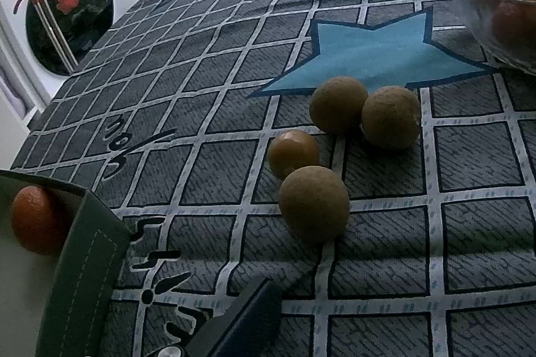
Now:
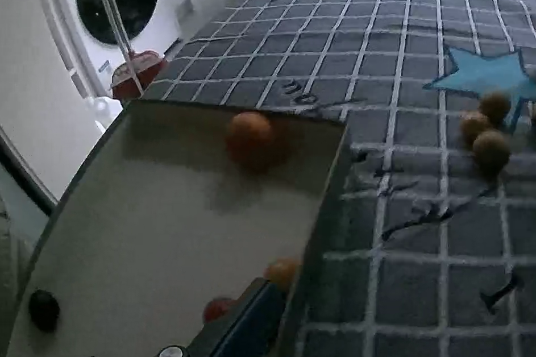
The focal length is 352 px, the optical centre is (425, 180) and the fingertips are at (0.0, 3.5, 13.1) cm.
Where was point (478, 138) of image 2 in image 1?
[284, 183]
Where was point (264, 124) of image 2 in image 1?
[38, 199]
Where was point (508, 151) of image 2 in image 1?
[335, 203]
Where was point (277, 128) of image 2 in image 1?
[53, 201]
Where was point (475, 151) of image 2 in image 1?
[280, 207]
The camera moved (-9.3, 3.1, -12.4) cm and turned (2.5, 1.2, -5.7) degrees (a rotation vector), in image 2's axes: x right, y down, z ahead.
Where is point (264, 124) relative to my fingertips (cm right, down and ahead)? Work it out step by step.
In image 1: (38, 199)
Lens distortion: too large to triangulate
Depth by eye ≈ 21.1 cm
Right of the camera ≈ -10.5 cm
Down from the camera ≈ -3.7 cm
Offset = (right, down, depth) − fingertips = (-10.5, -3.7, 21.1) − (0.0, 3.5, 13.1) = (-10.5, -7.2, 8.0) cm
Between the fingers? no
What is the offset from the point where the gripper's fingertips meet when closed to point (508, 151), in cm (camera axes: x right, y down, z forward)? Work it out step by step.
In image 1: (335, 203)
Lens distortion: small
Without the rotation = (335, 203) rotated by (-2.5, -1.2, 5.7) degrees = (324, 209)
Shift in x = 324 − 508 = -184 px
Pixels from centre = 324 − 425 = -101 px
Depth = (focal length × move right − pixels from centre × move ahead) ÷ shift = (352 × (-9.3) − (-101) × (-12.4)) ÷ (-184) = (-3273.6 − 1252.4) ÷ (-184) = -4526 ÷ (-184) = 24.6 cm
Right of the camera = (x − centre x) × depth ÷ focal length = (508 − 425) × 24.6 ÷ 352 = 5.8 cm
Down from the camera = (y − centre y) × depth ÷ focal length = (151 − 180) × 24.6 ÷ 352 = -2.0 cm
Offset = (right, down, depth) − fingertips = (5.8, -2.0, 24.6) − (0.0, 3.5, 13.1) = (5.8, -5.5, 11.5) cm
Between the fingers? no
